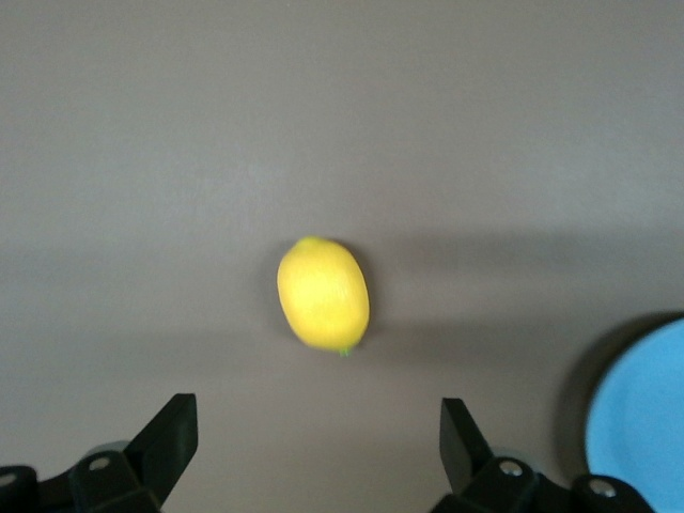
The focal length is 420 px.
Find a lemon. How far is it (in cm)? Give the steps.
Pixel: (322, 294)
Opposite edges: (323, 238), (323, 348)
Size in pixels = 348 - 238 = 110 px
True size ~ 7.9 cm
Depth = focal length * true size / size in pixels = 420 * 7.9 / 110 = 30.2 cm
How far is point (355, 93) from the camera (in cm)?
33.0
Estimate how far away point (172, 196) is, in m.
0.342
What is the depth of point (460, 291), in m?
0.342
